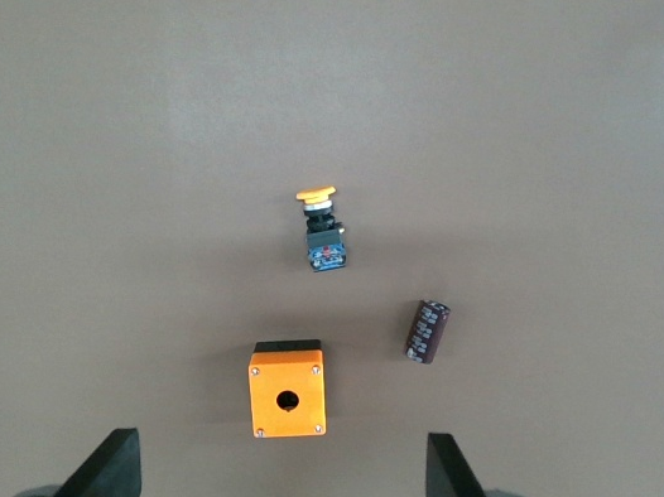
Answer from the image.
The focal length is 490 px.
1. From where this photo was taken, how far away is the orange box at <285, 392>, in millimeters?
494 millimeters or so.
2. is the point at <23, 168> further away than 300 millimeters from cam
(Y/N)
Y.
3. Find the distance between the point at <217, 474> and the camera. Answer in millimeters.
The depth is 552 millimeters.
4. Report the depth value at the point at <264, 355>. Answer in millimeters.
488 millimeters from the camera.
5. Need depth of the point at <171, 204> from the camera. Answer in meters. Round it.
That's 0.49 meters.
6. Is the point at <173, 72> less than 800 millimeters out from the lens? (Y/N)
Y.
